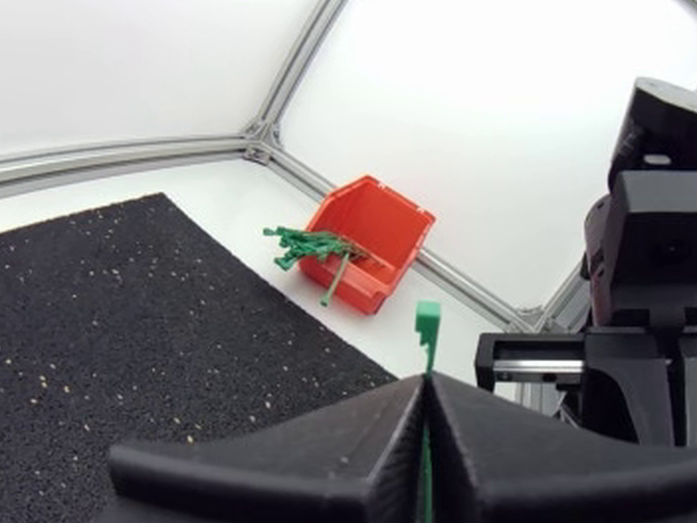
<question>Measure pixel [204, 84] to pixel [676, 80], straight line. Give it in cm. Just the number.</question>
<answer>84.6</answer>
<question>How much farther from the viewer is pixel [416, 139] than pixel [204, 84]? Give it in cm. Just the number.</question>
<answer>11.0</answer>
<question>What's the z-distance of pixel [371, 157] from the camera? Give it in cm. Just the number.</question>
<answer>87.9</answer>
<question>How long would a straight line from pixel [252, 357] to pixel [513, 149] be? Give it in cm. Just the number.</question>
<answer>59.3</answer>
